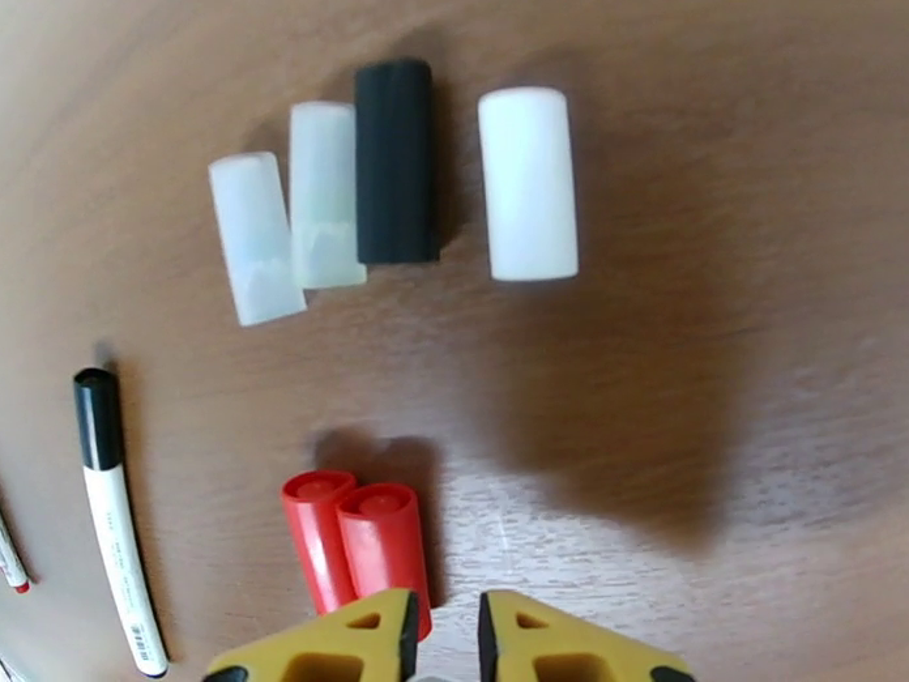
- How far in front of the tool tip does the black cap at (x=393, y=90) sit along the gripper's axis, ignoring sideways offset? Answer in a sentence.
- The along-axis distance from the fingertips to the black cap at (x=393, y=90) works out to 4.5 cm.
- Which way and how far, horizontally and vertically, to line the fingers up with the fitted white cap at (x=320, y=126)? Answer in a sentence.
- Pointing the fingers straight at the fitted white cap at (x=320, y=126) calls for a shift of 2.9 cm to the left and 7.4 cm up.
- The white pen at (x=95, y=388) within 20 cm of the fingers' ends?
- Yes.
- What is the up/down distance the TCP must travel in the tool frame to align with the black cap at (x=393, y=90)? Answer in a sentence.
- In the gripper frame, the vertical correction needed to align with the black cap at (x=393, y=90) is 8.0 cm up.
- Operator check: the black cap at (x=393, y=90) left or right of TCP? Answer in a sentence.
- For alignment with the black cap at (x=393, y=90), the direction of travel is left.
